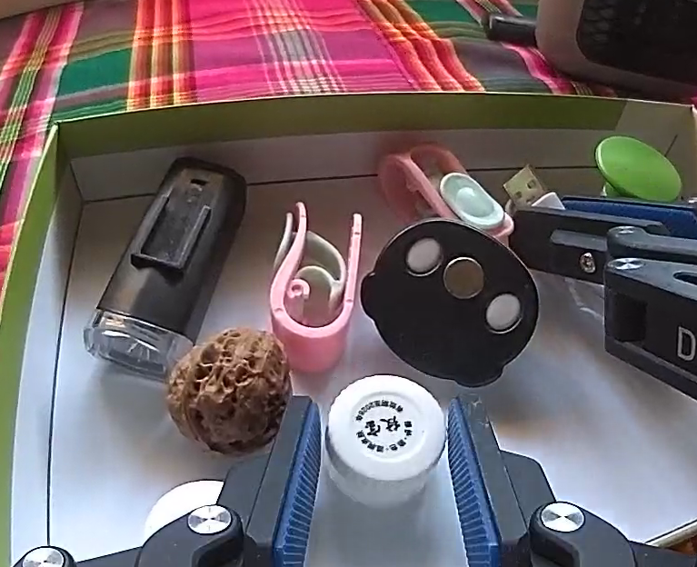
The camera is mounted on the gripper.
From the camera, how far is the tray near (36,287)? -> approx. 13.3 centimeters
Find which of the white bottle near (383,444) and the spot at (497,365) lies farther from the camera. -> the spot at (497,365)
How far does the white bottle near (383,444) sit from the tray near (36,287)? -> approx. 9.8 centimeters
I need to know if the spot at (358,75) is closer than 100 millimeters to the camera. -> no
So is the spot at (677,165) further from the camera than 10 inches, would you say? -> no
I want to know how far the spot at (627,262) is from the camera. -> approx. 10.3 centimeters
